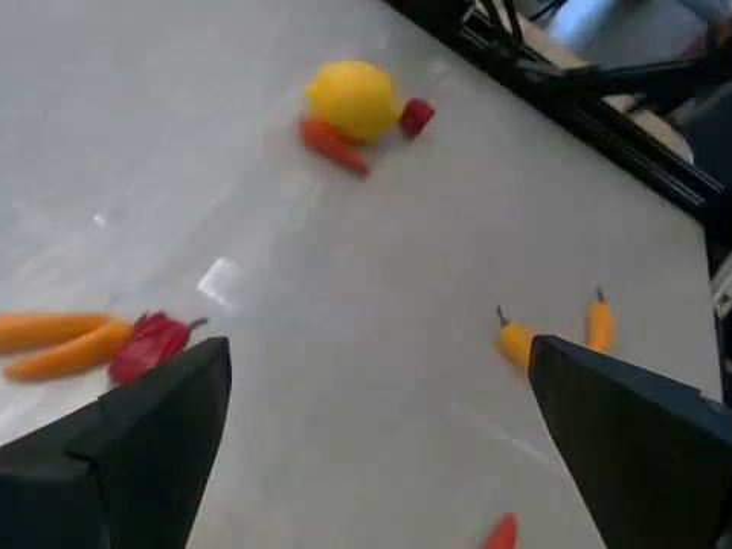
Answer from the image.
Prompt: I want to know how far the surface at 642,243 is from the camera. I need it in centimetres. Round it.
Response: Roughly 46 centimetres from the viewpoint.

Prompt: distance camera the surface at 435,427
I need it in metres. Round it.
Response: Close to 0.27 metres.

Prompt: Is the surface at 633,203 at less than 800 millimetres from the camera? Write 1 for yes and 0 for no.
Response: 1

